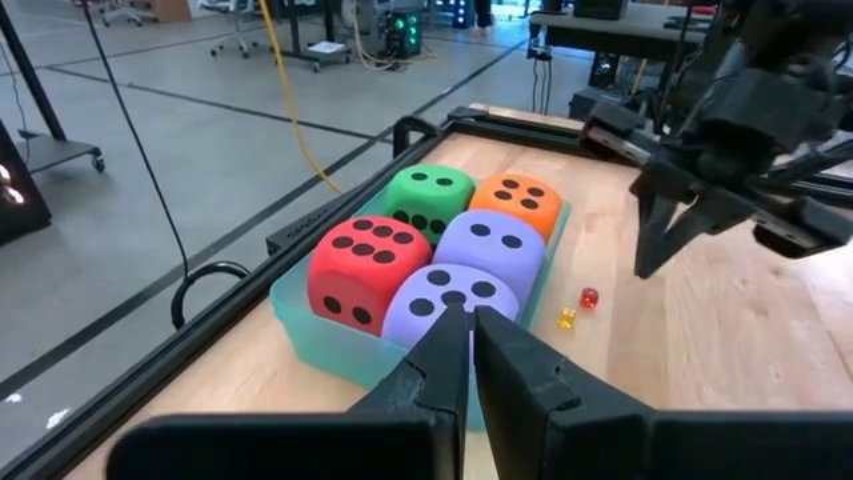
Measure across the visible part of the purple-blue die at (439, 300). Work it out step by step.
Real size ≈ 8.5 cm
Opposite edges: (387, 314), (505, 284)
Apparent size = √((505 - 387)² + (314 - 284)²) = 122 px
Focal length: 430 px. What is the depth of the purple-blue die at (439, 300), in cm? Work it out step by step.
Distance from the camera = focal length · real size / apparent size = 430 · 8.5 / 122 = 30.0 cm
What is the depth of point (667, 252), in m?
0.296
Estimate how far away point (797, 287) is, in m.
0.443
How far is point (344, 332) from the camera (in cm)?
28.5
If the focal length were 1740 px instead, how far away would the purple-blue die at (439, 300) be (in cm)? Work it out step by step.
Distance from the camera = focal length · real size / apparent size = 1740 · 8.5 / 122 = 121.2 cm
